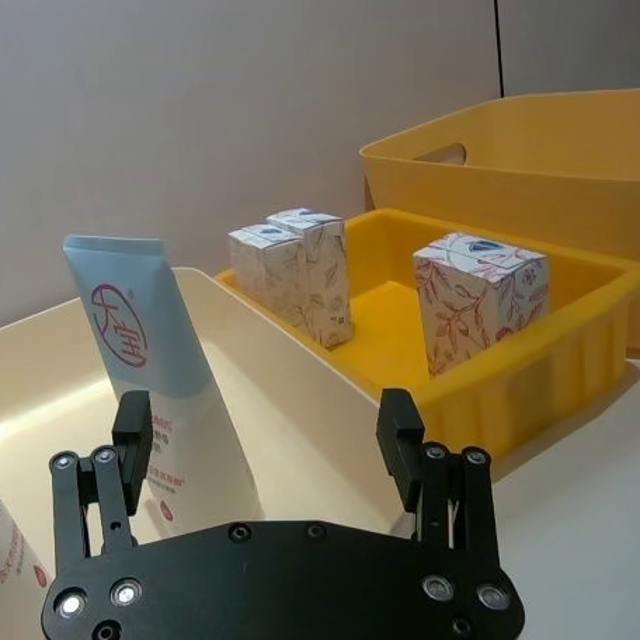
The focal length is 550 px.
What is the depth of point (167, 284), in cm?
20.6
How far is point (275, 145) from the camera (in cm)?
49.4
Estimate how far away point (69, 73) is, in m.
0.413
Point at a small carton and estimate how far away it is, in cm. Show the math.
Pixel: (480, 288)
Edge pixels: (421, 307), (547, 289)
Size in pixels = sqrt((547 - 421)^2 + (307 - 289)^2) = 127 px
Real size: about 6.7 cm
Distance from the camera = focal length * real size / size in pixels = 550 * 6.7 / 127 = 29.0 cm
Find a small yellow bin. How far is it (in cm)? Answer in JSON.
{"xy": [493, 402], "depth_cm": 26.8}
